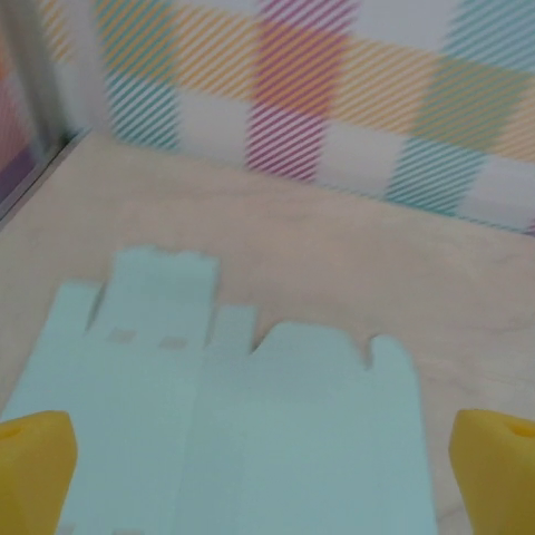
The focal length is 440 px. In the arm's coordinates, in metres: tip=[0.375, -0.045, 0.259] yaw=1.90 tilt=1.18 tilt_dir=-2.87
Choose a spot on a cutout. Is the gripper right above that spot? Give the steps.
Cutout: pixel (243, 435)
Where the gripper would land: below the image
Gap right in the image ≈ 0.018 m
Gap up in the image ≈ 0.089 m
Image right, in the arm's axes = (cos(yaw), sin(yaw)) = (cos(1.90), sin(1.90)) = (-0.323, 0.946)
Image up, in the arm's axes = (-sin(yaw), cos(yaw)) = (-0.946, -0.323)
Move = gap right * image right + gap up * image up = 0.018 * (-0.323, 0.946) + 0.089 * (-0.946, -0.323) = (-0.090, -0.012) m
Goal = tip + move = (0.375, -0.045) + (-0.090, -0.012) = (0.285, -0.057) m
Length of the move = sqrt((-0.090)^2 + (-0.012)^2) = 0.091 m
Lined up (within 0.02 m)? 0.091 >= 0.02, so no
